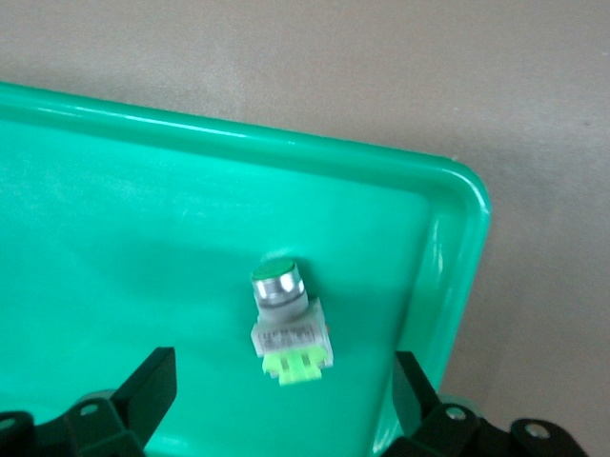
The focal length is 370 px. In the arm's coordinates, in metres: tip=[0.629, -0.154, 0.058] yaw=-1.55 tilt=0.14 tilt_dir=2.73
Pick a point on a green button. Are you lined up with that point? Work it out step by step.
Green button: pixel (286, 323)
Going straight down, the gripper lands at: (291, 338)
Offset right in the picture ~ -0.003 m
Offset up in the picture ~ 0.008 m
Picture right, in the arm's axes = (cos(yaw), sin(yaw)) = (cos(-1.55), sin(-1.55)) = (0.021, -1.000)
Picture up, in the arm's axes = (-sin(yaw), cos(yaw)) = (1.000, 0.021)
Move = offset right * picture right + offset up * picture up = -0.003 * (0.021, -1.000) + 0.008 * (1.000, 0.021) = (0.008, 0.003) m
Goal = tip + move = (0.629, -0.154) + (0.008, 0.003) = (0.637, -0.151) m
Distance to move = sqrt(0.008**2 + 0.003**2) = 0.009 m
Lined up (within 0.02 m)? 0.009 < 0.02, so yes
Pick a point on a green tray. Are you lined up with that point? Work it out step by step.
Green tray: pixel (142, 210)
Going straight down, the gripper lands at: (291, 338)
Offset right in the picture ~ -0.087 m
Offset up in the picture ~ 0.065 m
Picture right, in the arm's axes = (cos(yaw), sin(yaw)) = (cos(-1.55), sin(-1.55)) = (0.021, -1.000)
Picture up, in the arm's axes = (-sin(yaw), cos(yaw)) = (1.000, 0.021)
Move = offset right * picture right + offset up * picture up = -0.087 * (0.021, -1.000) + 0.065 * (1.000, 0.021) = (0.063, 0.088) m
Goal = tip + move = (0.629, -0.154) + (0.063, 0.088) = (0.692, -0.066) m
Distance to move = sqrt(0.063**2 + 0.088**2) = 0.108 m
Lined up (within 0.02 m)? 0.108 >= 0.02, so no
